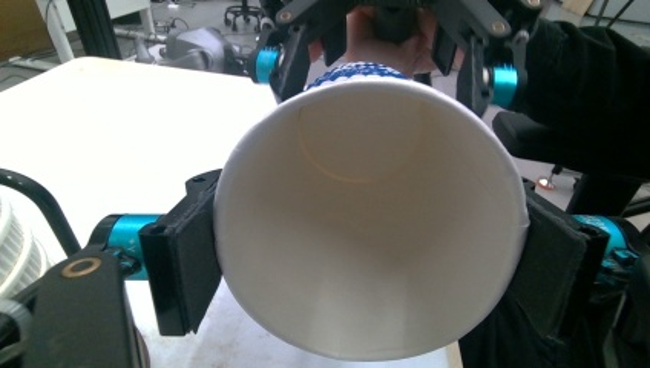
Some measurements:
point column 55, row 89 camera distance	459 mm
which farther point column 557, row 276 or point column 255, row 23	Point column 255, row 23
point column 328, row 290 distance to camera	95 mm
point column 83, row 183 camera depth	315 mm
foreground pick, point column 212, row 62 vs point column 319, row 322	Point column 319, row 322
